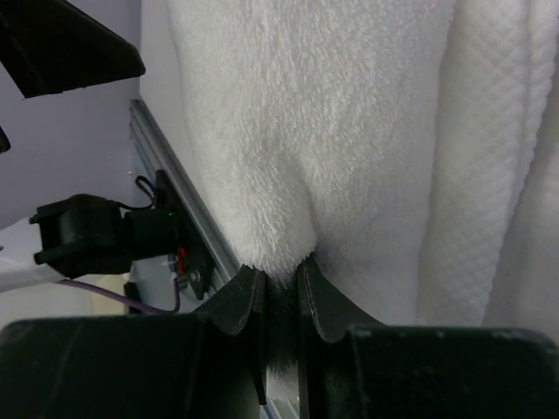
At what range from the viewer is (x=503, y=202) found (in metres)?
0.12

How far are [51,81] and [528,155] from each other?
212 millimetres

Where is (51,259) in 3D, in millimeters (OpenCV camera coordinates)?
(-239, 46, 346)

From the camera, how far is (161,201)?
498 mm

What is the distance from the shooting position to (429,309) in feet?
0.52

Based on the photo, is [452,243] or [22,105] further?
[22,105]

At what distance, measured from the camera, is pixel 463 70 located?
0.13 metres

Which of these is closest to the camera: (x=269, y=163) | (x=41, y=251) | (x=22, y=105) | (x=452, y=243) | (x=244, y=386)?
(x=244, y=386)

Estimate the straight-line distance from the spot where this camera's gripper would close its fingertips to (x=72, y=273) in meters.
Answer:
0.32

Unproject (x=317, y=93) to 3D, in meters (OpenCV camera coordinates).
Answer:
(0.010, -0.040, 0.112)

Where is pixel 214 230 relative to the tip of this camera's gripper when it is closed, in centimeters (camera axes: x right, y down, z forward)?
(-8.0, 0.0, 23.9)

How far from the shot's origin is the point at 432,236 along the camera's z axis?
0.15 m

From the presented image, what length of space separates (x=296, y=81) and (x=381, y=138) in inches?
1.39

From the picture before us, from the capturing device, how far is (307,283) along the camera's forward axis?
4.01 inches

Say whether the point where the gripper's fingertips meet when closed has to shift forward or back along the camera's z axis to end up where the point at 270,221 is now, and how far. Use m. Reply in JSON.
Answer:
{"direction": "back", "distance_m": 0.035}

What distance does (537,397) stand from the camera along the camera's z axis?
29 millimetres

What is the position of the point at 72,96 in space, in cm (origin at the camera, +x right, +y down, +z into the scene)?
(-35.4, -19.6, 56.1)

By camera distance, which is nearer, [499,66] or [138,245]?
[499,66]

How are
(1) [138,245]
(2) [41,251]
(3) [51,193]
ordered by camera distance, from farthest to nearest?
(3) [51,193]
(1) [138,245]
(2) [41,251]

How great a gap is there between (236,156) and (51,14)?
11.5 centimetres

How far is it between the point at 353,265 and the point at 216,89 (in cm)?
8.3

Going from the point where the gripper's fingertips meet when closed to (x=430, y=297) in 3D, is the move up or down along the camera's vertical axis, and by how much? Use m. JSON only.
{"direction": "down", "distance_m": 0.020}

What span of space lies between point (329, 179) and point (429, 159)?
4.5 cm

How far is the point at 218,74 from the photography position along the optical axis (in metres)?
0.11

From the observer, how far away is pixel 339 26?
109mm

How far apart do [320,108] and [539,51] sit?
0.07m

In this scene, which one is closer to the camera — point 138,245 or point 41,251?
point 41,251
